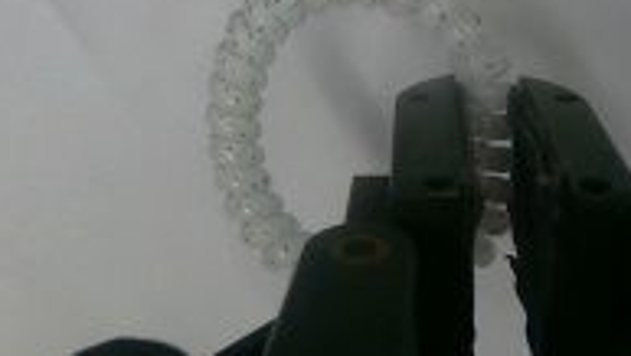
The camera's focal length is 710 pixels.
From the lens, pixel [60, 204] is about 17 centimeters away.
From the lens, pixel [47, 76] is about 17 centimeters away.
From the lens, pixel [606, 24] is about 15 centimeters away.
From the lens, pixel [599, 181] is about 8 centimeters away.
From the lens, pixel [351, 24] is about 16 centimeters away.
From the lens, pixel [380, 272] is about 7 centimeters away.
